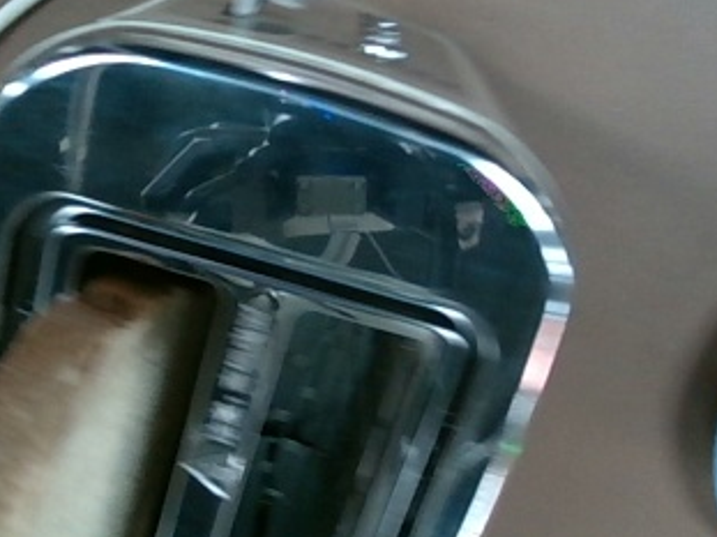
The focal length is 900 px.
- the point at (602,429) z-depth: 44 centimetres
- the point at (282,464) distance from lens: 24 centimetres
- 3D distance between the point at (538,268) and the point at (282,464): 9 centimetres
- depth reading for the point at (503,199): 20 centimetres
- sensor-to-point at (97,164) distance: 20 centimetres
- the point at (538,268) distance from lens: 21 centimetres
- depth reading for the point at (171,286): 22 centimetres
